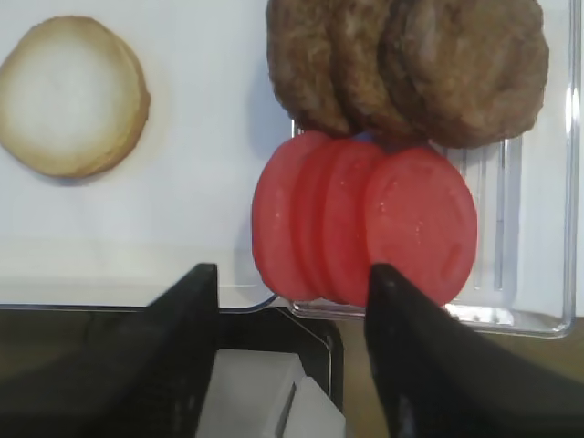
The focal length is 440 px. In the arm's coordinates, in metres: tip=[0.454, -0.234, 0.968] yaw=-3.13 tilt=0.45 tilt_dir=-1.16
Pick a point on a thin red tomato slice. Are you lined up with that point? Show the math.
Thin red tomato slice: at (343, 244)
Where the gripper would land: (324, 266)
Gap right in the picture ≈ 0.008 m
Gap up in the picture ≈ 0.010 m
Picture right, in the arm's axes = (cos(yaw), sin(yaw)) = (cos(-3.13), sin(-3.13)) = (-1.000, -0.012)
Picture up, in the arm's axes = (-sin(yaw), cos(yaw)) = (0.012, -1.000)
Move = gap right × picture right + gap up × picture up = 0.008 × (-1.000, -0.012) + 0.010 × (0.012, -1.000) = (-0.008, -0.010) m
Goal = tip + move = (0.454, -0.234) + (-0.008, -0.010) = (0.446, -0.244) m
Distance to move = √((-0.008)² + (-0.010)²) = 0.013 m
Lined up (within 0.02 m)? 0.013 < 0.02, so yes
